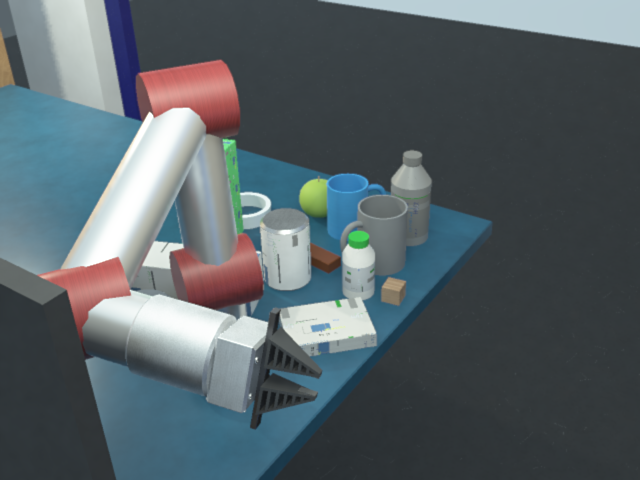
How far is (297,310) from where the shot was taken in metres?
1.039

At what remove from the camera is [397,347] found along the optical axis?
2.357 metres

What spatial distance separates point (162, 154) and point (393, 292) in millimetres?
461

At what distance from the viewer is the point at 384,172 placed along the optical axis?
3424 millimetres

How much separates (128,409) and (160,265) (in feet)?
0.758

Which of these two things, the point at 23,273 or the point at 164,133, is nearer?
the point at 23,273

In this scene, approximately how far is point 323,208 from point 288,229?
0.218 meters

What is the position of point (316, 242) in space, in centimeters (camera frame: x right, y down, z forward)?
(-0.6, 0.4, 123.5)

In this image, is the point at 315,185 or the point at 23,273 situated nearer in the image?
the point at 23,273

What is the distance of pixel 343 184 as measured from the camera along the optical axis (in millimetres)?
1254

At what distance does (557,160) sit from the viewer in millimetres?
3488

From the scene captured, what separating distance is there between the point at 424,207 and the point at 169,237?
0.444m

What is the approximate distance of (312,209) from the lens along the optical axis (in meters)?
1.272

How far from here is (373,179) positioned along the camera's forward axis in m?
3.366

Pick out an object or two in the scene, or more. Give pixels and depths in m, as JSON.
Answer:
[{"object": "block", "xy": [393, 291], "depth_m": 1.069}, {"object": "box", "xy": [329, 326], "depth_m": 1.006}]

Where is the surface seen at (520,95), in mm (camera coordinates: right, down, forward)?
(1173, -845, 4221)

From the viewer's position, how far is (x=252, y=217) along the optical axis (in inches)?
49.95

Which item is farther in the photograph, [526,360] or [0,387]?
[526,360]
